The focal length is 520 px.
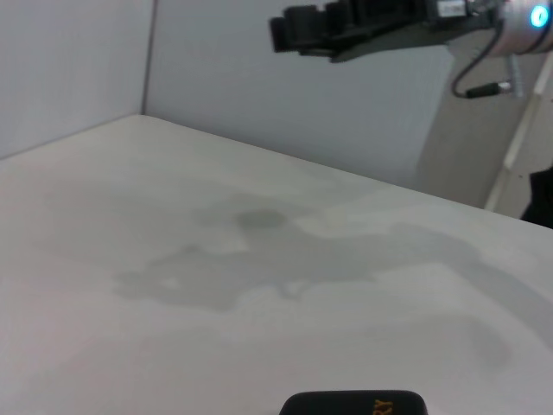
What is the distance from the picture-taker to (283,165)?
67.4 cm

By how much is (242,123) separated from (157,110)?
12.4 cm

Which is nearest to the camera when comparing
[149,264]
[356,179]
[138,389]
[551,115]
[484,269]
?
[138,389]

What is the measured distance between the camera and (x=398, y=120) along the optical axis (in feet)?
2.264

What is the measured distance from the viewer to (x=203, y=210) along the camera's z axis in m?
0.511

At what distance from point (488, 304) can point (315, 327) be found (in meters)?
0.177

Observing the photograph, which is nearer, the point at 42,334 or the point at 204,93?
the point at 42,334

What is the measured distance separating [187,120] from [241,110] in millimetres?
81

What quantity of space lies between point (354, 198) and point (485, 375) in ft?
0.945

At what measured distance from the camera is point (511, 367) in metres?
0.387

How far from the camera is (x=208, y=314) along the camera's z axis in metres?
0.371

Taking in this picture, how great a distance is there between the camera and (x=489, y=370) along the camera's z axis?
0.378 meters

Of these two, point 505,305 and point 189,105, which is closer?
point 505,305

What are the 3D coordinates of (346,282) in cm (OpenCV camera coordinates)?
(6.4, 6.1, 44.4)

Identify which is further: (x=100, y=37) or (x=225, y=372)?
(x=100, y=37)

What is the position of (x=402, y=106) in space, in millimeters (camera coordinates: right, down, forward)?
(170, -133, 684)

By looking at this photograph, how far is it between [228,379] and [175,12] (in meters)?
0.542

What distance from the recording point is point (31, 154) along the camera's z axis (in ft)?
1.788

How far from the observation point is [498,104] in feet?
4.794

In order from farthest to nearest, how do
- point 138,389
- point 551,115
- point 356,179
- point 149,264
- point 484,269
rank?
1. point 551,115
2. point 356,179
3. point 484,269
4. point 149,264
5. point 138,389

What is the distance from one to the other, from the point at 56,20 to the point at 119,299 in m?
0.326

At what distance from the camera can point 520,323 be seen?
44.4cm

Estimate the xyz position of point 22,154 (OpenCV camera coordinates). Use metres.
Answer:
(-0.248, -0.056, 0.533)
